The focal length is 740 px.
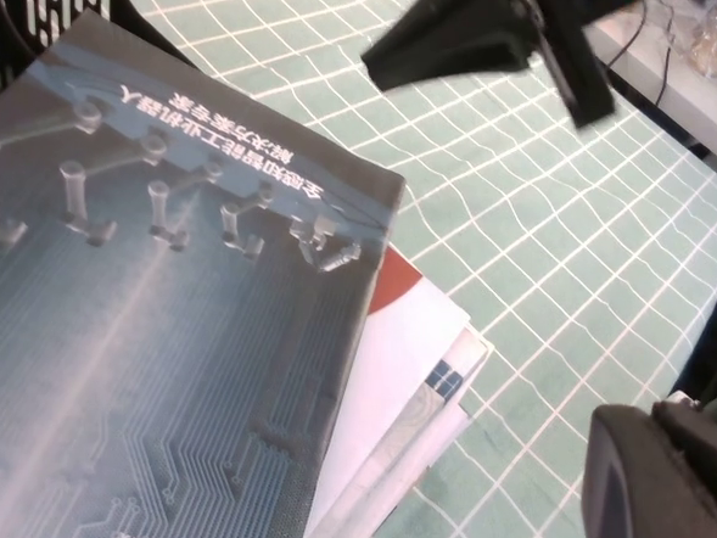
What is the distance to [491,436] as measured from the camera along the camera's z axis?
50.4 centimetres

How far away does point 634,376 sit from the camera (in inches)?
23.99

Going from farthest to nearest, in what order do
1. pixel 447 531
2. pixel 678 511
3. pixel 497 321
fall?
pixel 497 321
pixel 447 531
pixel 678 511

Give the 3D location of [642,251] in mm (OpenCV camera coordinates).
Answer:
(277, -17, 726)

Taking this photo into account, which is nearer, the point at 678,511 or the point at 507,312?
the point at 678,511

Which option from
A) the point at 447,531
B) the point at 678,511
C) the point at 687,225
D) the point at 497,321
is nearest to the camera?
the point at 678,511

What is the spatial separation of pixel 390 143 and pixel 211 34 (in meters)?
0.19

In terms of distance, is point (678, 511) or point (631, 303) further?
point (631, 303)

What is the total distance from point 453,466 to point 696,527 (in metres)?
0.41

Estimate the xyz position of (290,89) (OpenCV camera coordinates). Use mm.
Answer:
(-60, -159, 658)

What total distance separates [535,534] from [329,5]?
0.57 metres

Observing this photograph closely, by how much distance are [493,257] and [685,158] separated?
411 mm

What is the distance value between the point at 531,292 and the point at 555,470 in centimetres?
15.7

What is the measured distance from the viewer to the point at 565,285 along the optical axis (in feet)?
2.10

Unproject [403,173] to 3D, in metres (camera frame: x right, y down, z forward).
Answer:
(0.039, -0.083, 0.640)

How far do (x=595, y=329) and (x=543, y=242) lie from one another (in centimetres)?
9.1

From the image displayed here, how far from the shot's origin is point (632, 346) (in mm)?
631

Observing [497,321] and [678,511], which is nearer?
[678,511]

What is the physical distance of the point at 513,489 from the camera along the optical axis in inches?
19.14

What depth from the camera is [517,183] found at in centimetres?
70.5

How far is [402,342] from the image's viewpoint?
34.0cm

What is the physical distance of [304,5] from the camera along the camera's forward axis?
768mm

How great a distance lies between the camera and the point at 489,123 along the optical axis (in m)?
0.75
